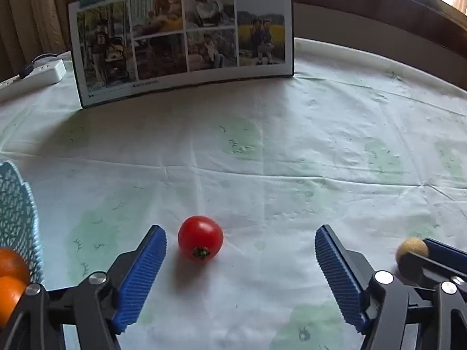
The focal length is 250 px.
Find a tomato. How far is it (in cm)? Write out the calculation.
Position in the image: (200, 236)
Opposite edges: (182, 223), (217, 252)
Span in pixels = sqrt((217 - 182)^2 + (252 - 223)^2) = 45 px
True span: about 2.7 cm
Depth = focal length * true span / span in pixels = 250 * 2.7 / 45 = 15.0 cm
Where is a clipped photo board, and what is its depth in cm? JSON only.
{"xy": [147, 38], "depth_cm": 25.0}
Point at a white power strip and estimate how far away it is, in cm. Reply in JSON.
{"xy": [47, 74], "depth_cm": 30.5}
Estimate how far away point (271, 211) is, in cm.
17.8
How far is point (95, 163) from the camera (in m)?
0.20
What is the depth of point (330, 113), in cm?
27.0
